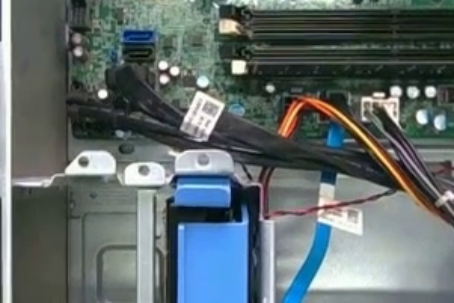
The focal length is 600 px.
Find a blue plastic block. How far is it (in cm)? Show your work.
Location: (213, 247)
Endpoints: (178, 260), (248, 260)
Span in the image = 248 − 178 = 70 px
Real span ≈ 2.1 cm
Distance from the camera = focal length × real span ÷ span in the image = 600 × 2.1 ÷ 70 = 18.0 cm
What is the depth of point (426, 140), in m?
0.325
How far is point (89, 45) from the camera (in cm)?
32.2
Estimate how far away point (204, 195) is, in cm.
17.7
